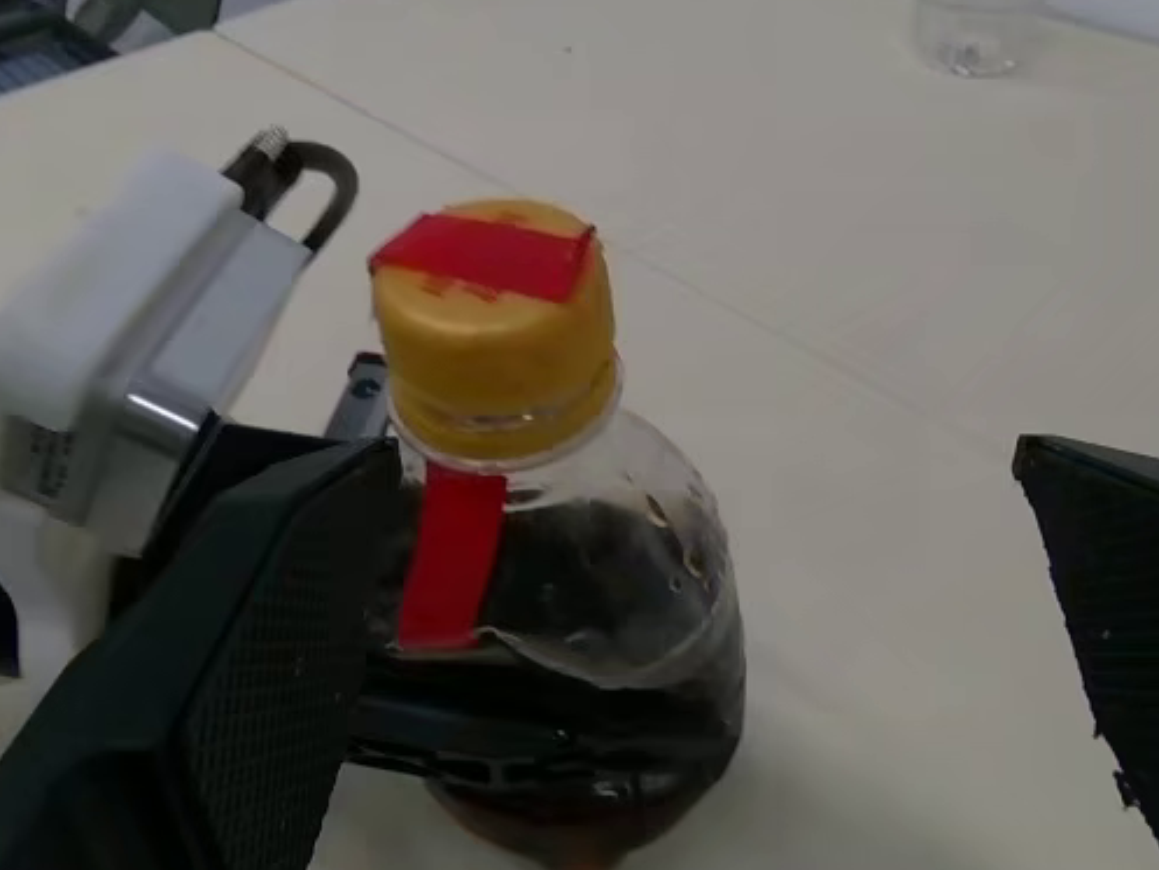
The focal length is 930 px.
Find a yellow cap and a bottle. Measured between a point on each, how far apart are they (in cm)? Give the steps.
Yellow cap: at (500, 376), depth ≈ 10.4 cm
Bottle: at (483, 313), depth ≈ 10.2 cm
Difference in the image plane ≈ 0.7 cm
Depth difference = 10.4 − 10.2 = 0.2 cm
Total distance = √(difference in the image plane² + depth difference²) = √(0.7² + 0.2²) = 0.7 cm
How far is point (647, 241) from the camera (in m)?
0.422
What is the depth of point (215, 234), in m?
0.122
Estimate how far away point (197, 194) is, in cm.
12.0
